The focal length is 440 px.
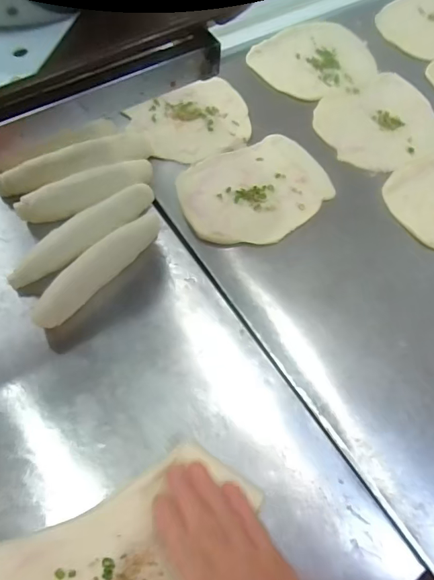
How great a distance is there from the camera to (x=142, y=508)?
0.34 meters

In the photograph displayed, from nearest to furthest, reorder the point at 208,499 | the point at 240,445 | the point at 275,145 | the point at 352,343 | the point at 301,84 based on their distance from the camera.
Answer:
1. the point at 208,499
2. the point at 240,445
3. the point at 352,343
4. the point at 275,145
5. the point at 301,84

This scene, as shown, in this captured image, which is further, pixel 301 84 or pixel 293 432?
pixel 301 84

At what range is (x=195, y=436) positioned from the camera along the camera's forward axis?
15.22 inches

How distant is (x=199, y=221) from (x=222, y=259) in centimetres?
5.1

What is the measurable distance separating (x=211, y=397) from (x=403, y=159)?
37.5 cm

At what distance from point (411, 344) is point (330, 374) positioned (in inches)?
3.58

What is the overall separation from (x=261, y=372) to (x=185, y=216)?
0.19m

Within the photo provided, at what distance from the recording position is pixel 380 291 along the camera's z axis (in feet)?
1.52

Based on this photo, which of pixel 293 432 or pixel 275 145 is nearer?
pixel 293 432

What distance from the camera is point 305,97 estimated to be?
0.59m

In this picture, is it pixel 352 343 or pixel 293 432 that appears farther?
pixel 352 343

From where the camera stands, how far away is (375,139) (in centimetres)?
55.2

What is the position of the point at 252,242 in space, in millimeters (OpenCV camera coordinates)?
(38, -51, 472)

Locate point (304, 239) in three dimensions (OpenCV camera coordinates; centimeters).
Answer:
(9.7, -5.5, 48.3)

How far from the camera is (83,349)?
414mm

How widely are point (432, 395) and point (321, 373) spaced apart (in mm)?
104

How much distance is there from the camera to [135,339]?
1.376 ft

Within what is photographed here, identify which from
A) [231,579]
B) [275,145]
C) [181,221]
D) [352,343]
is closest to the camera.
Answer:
[231,579]

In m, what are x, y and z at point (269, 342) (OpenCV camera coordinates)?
(0.051, 0.052, 0.430)

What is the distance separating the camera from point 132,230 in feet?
1.50

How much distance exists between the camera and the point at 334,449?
0.39 m

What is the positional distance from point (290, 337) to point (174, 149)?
0.26m
